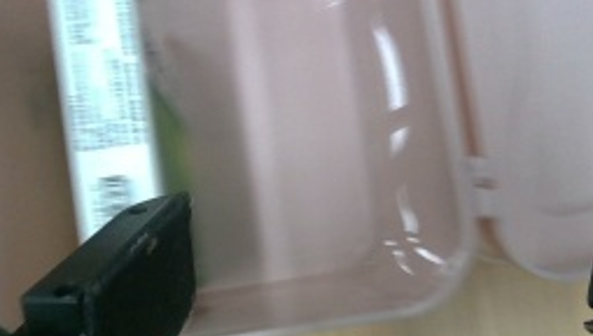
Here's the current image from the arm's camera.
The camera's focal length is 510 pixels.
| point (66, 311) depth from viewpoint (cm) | 6.5 |
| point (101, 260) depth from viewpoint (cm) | 7.2 |
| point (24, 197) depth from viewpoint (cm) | 19.5 |
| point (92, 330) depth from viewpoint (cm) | 6.6 |
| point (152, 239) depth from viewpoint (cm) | 8.2 |
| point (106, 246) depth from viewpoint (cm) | 7.7 |
